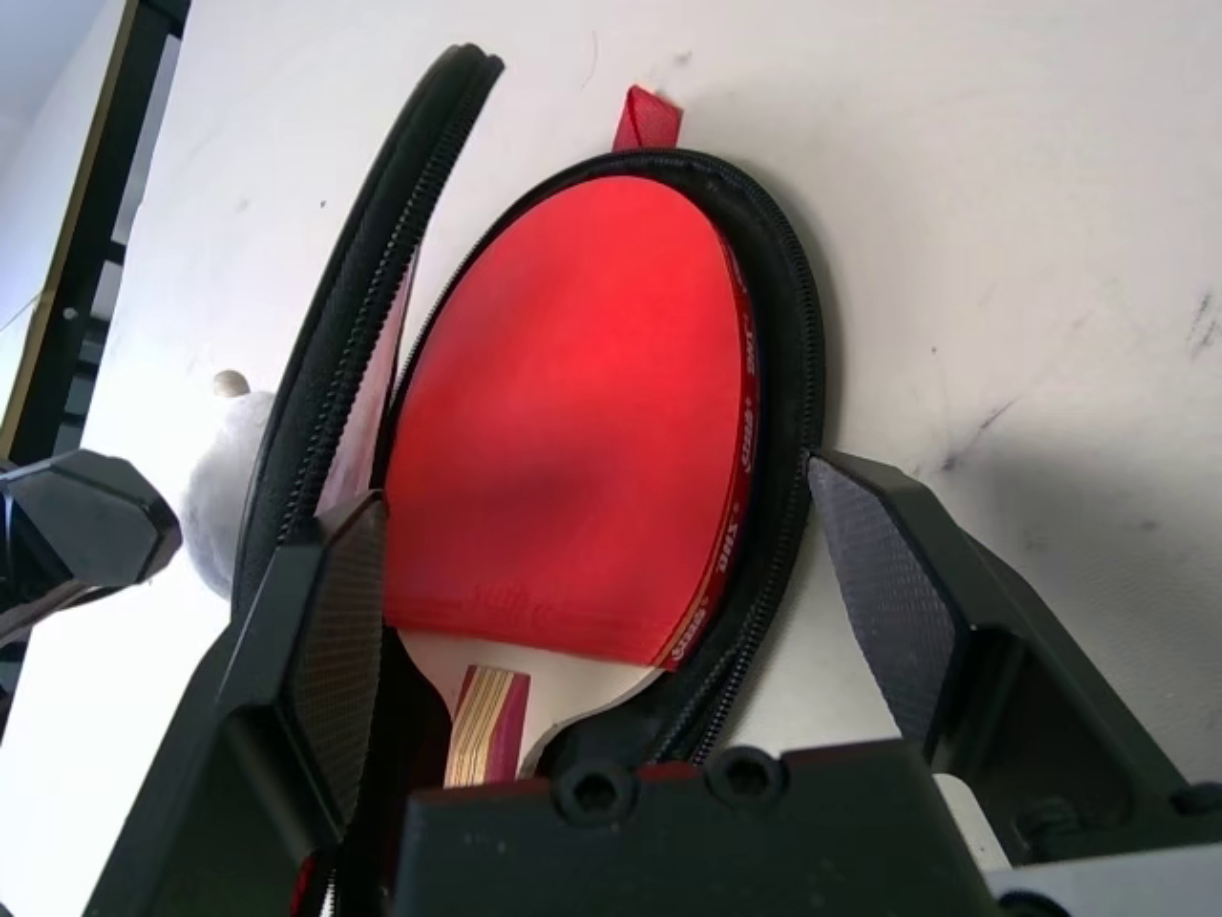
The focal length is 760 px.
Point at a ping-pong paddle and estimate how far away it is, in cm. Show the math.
Pixel: (604, 352)
Opposite edges: (567, 722), (575, 186)
Apparent size = √((575 - 567)² + (722 - 186)²) = 536 px
True size ≈ 16.9 cm
Distance from the camera = focal length · true size / apparent size = 760 · 16.9 / 536 = 24.0 cm
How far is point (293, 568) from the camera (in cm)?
9.6
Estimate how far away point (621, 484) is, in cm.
21.1
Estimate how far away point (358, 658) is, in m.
0.104
